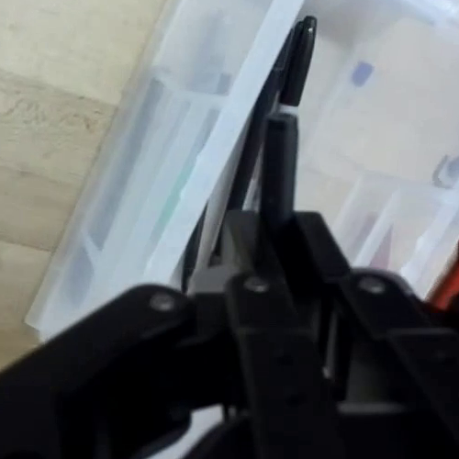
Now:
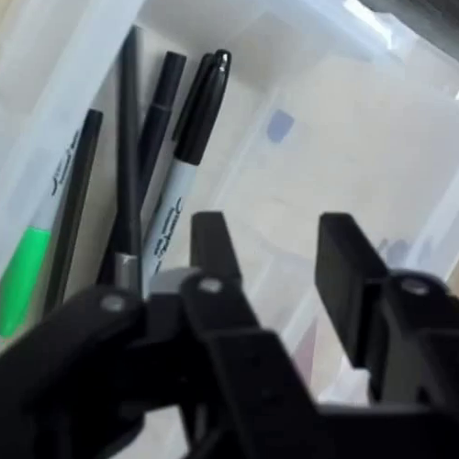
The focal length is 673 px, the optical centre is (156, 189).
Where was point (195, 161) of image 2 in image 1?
[295, 103]
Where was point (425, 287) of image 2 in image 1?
on the gripper
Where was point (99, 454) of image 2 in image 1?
on the gripper
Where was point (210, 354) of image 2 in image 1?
on the gripper
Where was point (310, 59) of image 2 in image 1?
[387, 21]
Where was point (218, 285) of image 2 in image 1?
on the gripper
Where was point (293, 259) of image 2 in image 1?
[374, 175]
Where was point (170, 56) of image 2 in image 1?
hidden
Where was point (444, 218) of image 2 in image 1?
out of view
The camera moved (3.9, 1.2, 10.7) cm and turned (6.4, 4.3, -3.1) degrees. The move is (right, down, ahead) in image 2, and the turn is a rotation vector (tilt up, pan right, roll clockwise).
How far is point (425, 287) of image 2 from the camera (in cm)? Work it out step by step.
In image 1: it moves with the camera, so can't triangulate
Depth by eye: about 12.7 cm
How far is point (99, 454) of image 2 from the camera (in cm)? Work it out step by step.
In image 1: it moves with the camera, so can't triangulate
Depth by eye: about 11.6 cm
